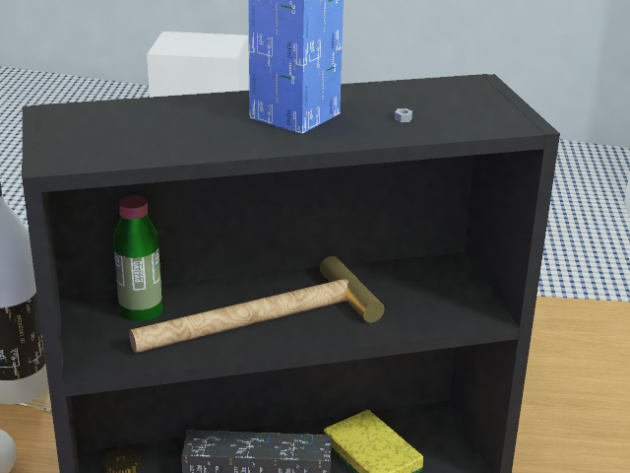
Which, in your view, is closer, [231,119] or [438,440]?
[231,119]

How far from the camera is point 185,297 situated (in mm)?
1216

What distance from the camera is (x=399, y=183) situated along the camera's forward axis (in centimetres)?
125.0

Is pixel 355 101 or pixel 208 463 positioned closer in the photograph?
pixel 355 101

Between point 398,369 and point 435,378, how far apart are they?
5.9 centimetres

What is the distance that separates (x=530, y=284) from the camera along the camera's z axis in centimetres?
114.7

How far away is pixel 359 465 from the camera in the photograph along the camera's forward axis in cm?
128.5

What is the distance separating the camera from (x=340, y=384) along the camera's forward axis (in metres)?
1.375

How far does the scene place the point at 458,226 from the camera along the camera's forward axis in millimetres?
1299

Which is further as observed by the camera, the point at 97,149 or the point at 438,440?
the point at 438,440

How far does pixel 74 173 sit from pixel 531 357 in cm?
83.3

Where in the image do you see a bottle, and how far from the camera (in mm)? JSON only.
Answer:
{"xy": [137, 261], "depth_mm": 1133}

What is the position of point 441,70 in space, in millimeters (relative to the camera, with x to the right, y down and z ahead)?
(501, -657, 4169)

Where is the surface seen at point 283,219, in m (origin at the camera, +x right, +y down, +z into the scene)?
(-0.038, -0.020, 1.236)

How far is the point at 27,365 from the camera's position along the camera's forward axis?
4.621 ft

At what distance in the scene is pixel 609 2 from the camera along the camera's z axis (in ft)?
12.672

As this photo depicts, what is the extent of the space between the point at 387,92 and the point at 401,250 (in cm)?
22.7

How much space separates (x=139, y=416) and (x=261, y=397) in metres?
0.156

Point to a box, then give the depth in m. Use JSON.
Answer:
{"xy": [255, 452], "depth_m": 1.272}
